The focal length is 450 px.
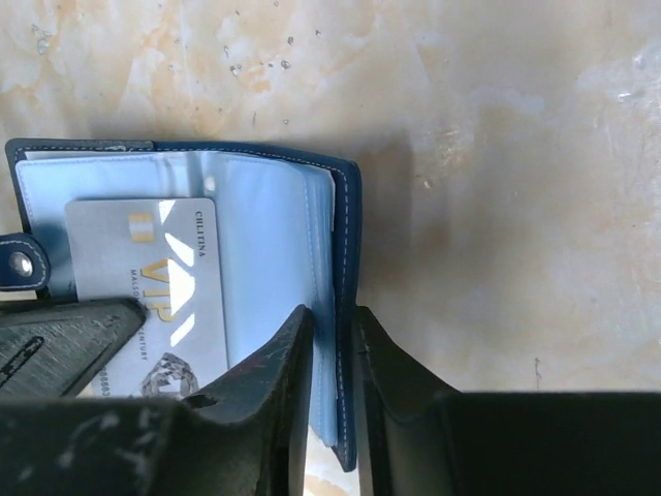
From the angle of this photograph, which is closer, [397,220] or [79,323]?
[397,220]

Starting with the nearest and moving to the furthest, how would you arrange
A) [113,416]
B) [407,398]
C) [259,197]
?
1. [113,416]
2. [407,398]
3. [259,197]

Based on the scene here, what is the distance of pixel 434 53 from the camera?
0.421ft

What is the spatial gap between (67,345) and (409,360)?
13.8cm

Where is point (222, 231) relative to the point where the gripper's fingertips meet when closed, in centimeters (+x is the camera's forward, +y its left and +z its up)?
(1.9, 4.1, 2.7)

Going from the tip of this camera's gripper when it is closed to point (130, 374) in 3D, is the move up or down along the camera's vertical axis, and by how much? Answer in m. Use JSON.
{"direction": "down", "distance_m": 0.030}

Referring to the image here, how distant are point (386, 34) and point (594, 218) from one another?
0.080m

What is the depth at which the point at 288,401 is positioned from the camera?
8.1cm

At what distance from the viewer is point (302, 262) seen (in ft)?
0.481

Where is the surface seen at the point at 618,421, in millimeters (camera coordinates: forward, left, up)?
(32, -21, -13)

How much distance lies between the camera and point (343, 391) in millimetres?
145

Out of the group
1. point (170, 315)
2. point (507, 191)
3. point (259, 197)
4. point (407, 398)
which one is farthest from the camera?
point (170, 315)

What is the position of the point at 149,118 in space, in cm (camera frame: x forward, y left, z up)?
(18.2, 7.3, 5.2)

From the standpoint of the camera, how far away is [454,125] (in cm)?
13.1

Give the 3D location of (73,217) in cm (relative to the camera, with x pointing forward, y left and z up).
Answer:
(16.8, 9.5, 1.1)

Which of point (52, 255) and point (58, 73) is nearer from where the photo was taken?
point (52, 255)

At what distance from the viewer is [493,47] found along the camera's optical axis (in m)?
0.121

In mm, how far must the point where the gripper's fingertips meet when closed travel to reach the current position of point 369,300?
18

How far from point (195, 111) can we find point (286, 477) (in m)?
0.140

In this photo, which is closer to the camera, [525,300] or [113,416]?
[113,416]

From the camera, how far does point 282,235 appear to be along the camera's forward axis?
0.496ft

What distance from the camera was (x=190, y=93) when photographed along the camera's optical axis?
0.557 feet

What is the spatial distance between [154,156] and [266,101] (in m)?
0.046

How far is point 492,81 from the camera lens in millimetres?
124

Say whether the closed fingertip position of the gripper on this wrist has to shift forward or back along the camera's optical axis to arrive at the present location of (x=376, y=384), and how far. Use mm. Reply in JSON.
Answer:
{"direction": "back", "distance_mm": 67}

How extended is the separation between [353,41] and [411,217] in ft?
0.189

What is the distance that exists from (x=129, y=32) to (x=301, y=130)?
0.083m
